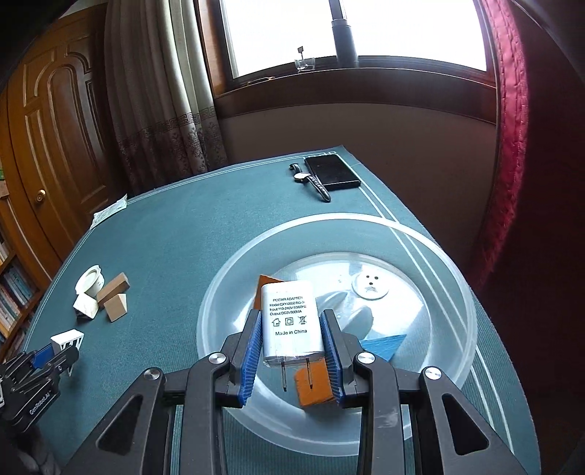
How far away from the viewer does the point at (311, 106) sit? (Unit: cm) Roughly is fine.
60 cm

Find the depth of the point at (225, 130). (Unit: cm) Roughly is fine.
82 cm

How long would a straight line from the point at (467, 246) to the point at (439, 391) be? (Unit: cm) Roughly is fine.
77 cm

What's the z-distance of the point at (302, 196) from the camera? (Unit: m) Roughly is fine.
0.36 m

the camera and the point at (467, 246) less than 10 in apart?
no

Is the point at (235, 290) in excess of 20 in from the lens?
no

